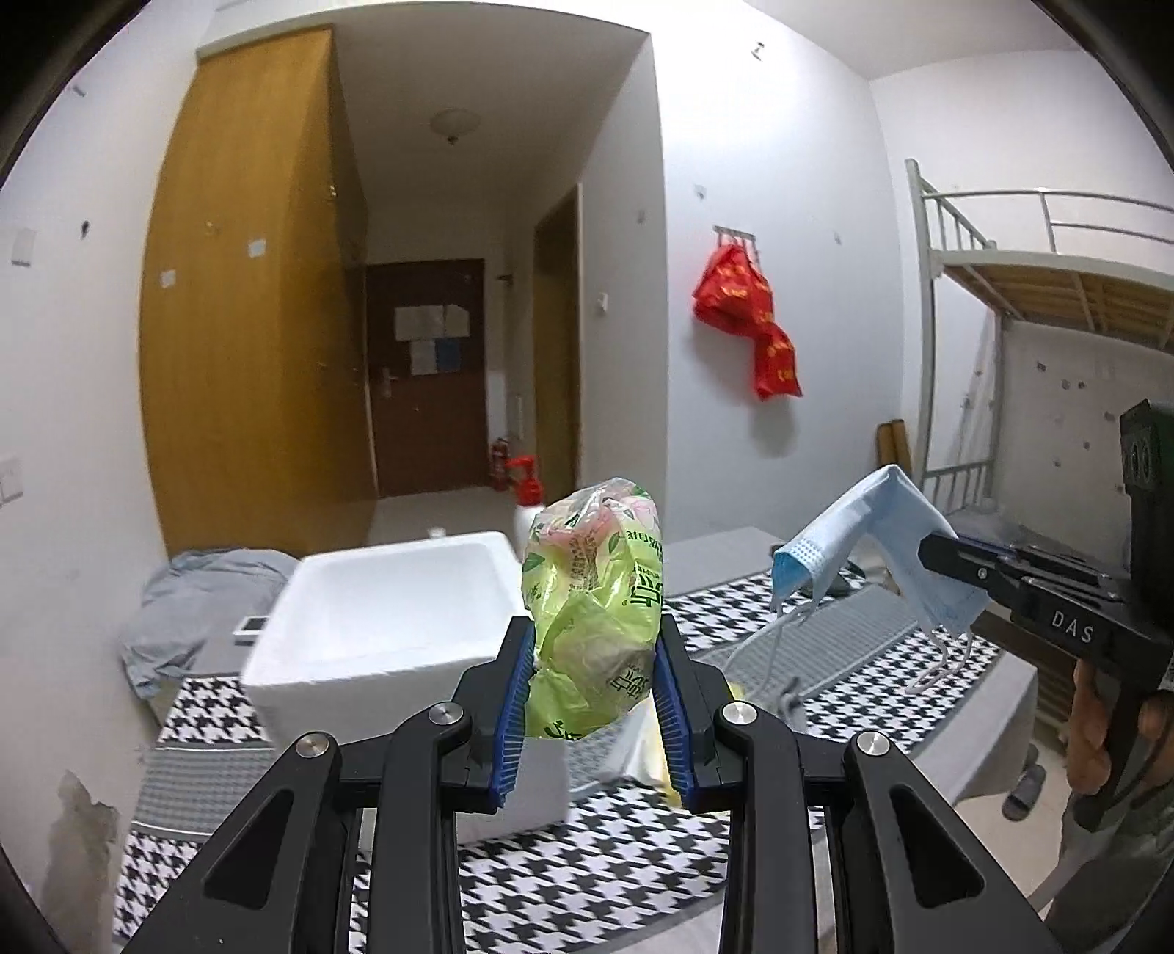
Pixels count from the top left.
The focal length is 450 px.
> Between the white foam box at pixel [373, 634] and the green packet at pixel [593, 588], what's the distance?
11.8 inches
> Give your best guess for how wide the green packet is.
1.4 inches
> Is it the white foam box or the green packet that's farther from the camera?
the white foam box
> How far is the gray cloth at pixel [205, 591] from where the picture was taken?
38.2 inches
